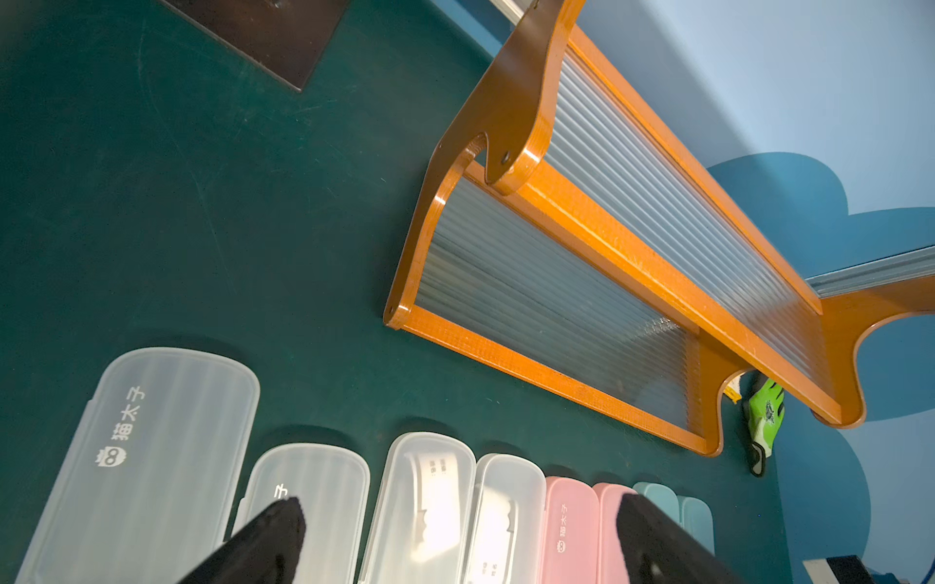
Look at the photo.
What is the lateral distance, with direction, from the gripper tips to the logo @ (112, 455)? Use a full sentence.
Relative to the jaws, the side-to-side position of the logo @ (112, 455) is 18.1 centimeters to the left.
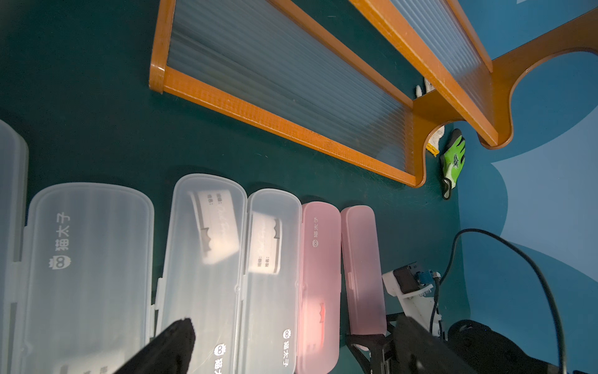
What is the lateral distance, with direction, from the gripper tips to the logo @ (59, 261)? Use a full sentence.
Relative to the jaws, the side-to-side position of the logo @ (59, 261) is 17.2 centimeters to the left.
